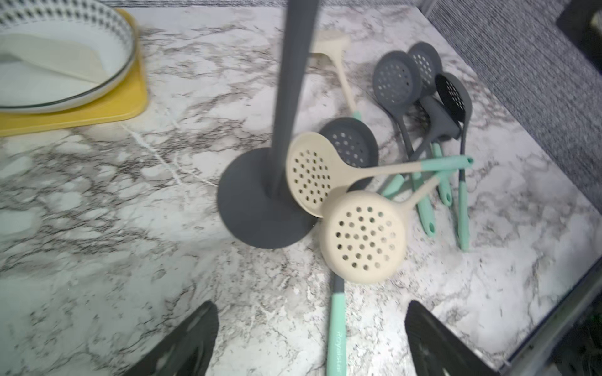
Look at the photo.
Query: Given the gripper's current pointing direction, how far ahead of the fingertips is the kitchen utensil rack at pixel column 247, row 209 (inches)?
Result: 6.5 inches
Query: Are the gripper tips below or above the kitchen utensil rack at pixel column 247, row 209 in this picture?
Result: below
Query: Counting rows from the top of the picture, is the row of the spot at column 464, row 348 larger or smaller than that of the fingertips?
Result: larger
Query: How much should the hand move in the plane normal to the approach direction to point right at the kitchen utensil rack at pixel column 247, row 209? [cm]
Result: 7.5 centimetres left, 5.0 centimetres down
